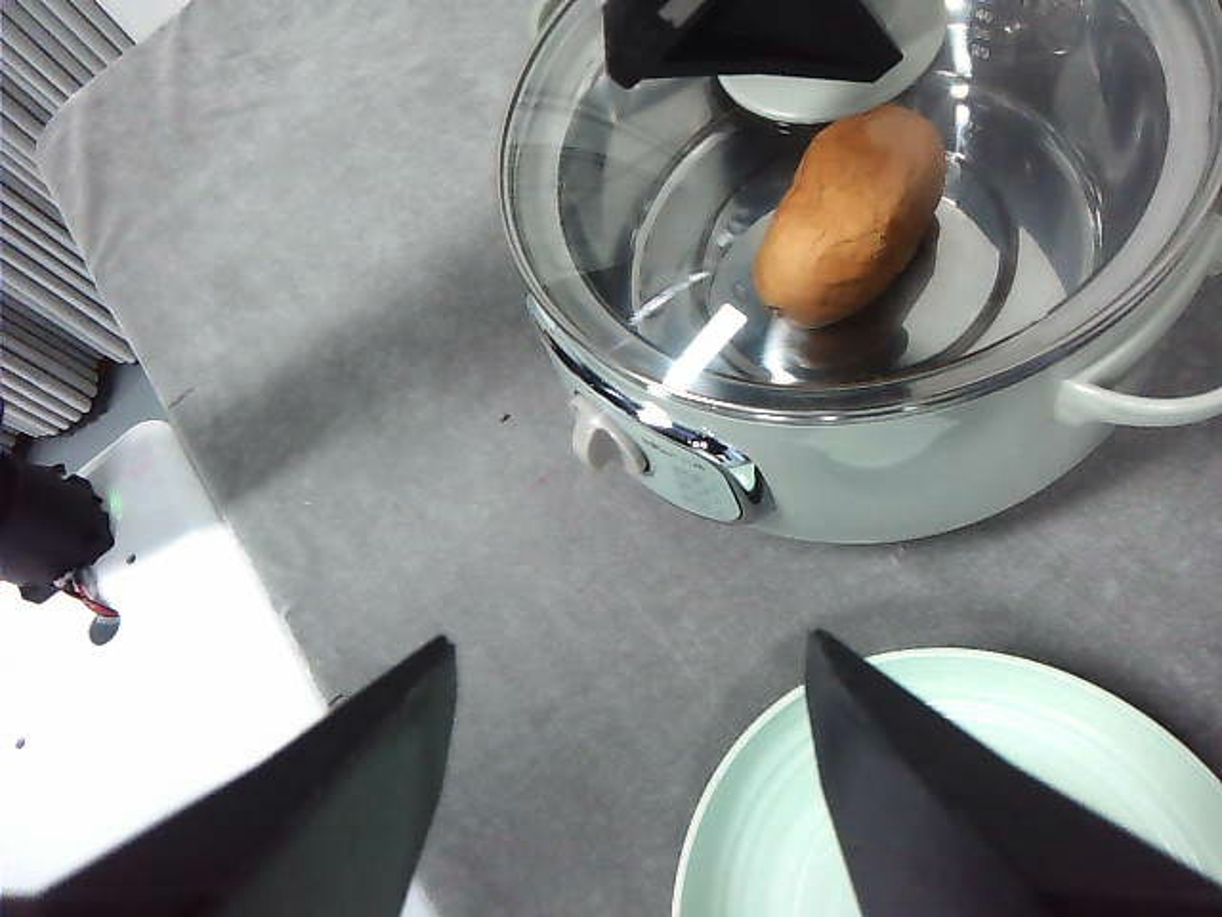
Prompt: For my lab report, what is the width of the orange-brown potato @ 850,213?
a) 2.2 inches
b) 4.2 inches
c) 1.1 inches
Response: a

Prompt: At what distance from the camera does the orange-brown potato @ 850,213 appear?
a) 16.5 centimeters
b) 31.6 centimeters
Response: b

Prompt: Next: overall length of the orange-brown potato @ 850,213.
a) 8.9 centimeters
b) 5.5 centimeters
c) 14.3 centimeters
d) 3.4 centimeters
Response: a

